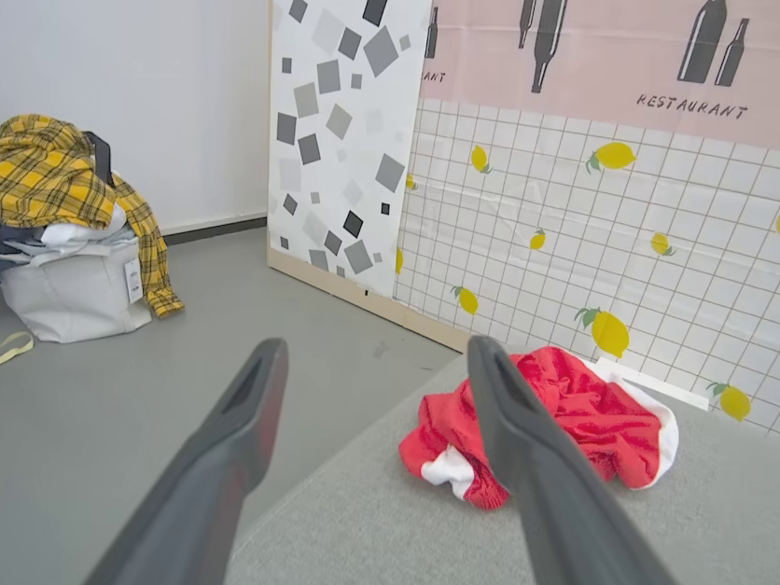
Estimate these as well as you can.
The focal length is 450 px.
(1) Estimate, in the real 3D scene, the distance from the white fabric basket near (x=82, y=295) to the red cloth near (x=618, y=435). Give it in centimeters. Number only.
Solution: 115.2
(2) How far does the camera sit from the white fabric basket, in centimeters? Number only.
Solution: 109.1
